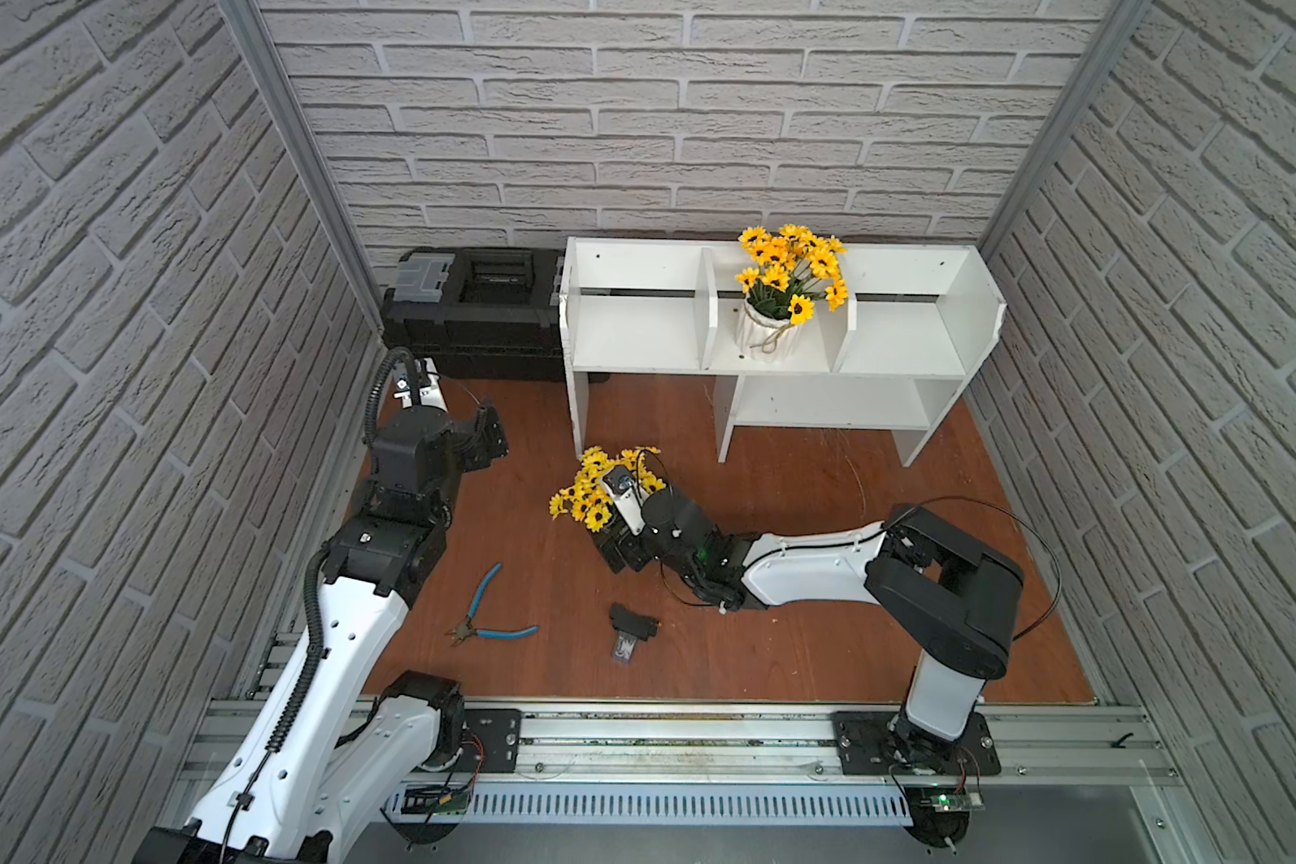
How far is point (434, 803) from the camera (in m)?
0.717
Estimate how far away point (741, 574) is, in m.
0.646
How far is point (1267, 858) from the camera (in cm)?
63.4
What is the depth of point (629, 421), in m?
1.070
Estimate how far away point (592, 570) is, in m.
0.905
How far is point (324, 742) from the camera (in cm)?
43.2
